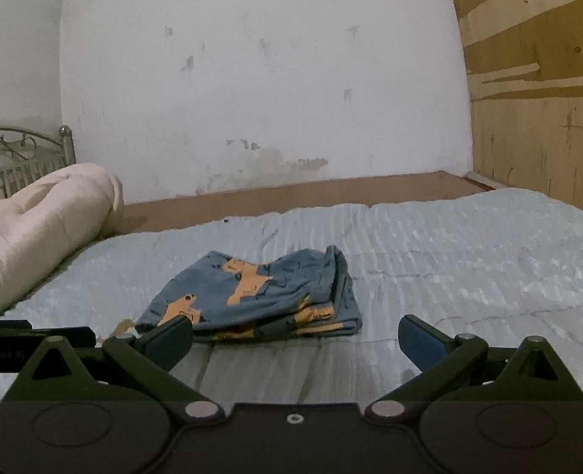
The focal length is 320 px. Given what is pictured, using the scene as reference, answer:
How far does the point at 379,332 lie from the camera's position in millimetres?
278

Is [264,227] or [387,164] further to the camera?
[387,164]

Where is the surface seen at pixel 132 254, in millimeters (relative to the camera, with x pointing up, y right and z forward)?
(-38, -349, 635)

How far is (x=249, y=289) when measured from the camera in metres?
0.346

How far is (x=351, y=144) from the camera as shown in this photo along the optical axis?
143.1 cm

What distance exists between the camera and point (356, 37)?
4.107 ft

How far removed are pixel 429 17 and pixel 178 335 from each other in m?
1.673

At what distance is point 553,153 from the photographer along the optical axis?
702 millimetres

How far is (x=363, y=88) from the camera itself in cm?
133.4

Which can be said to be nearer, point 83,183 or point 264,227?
point 264,227

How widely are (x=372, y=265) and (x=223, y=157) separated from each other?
126.6 cm

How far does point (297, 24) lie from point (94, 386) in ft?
5.220

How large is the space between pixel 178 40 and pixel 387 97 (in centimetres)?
108.3

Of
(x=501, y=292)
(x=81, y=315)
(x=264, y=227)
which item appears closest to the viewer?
(x=501, y=292)

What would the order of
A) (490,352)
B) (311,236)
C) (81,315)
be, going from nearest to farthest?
(490,352) → (81,315) → (311,236)

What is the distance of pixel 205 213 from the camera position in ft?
3.775

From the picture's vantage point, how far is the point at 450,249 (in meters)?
0.437

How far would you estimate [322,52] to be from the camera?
1.299 meters

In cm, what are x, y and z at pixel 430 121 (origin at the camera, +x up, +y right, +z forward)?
(54.7, 65.9, 133.8)

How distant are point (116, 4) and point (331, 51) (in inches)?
51.39

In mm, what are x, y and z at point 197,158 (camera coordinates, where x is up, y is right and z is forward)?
(398, -480, 1544)

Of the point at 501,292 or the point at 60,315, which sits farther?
the point at 60,315

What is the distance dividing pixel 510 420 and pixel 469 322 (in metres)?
0.253
